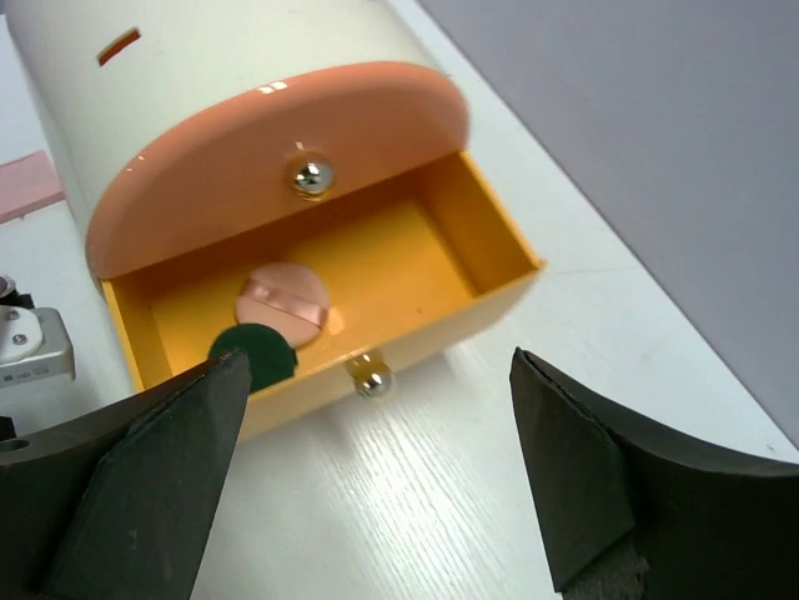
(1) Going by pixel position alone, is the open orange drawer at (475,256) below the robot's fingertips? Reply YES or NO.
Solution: NO
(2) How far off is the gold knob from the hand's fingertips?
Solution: 0.124 m
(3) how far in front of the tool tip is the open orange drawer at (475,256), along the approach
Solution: 0.155 m
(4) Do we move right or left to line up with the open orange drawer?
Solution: Right
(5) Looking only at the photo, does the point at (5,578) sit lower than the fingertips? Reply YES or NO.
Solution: YES
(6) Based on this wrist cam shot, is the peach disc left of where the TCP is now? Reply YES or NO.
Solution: YES
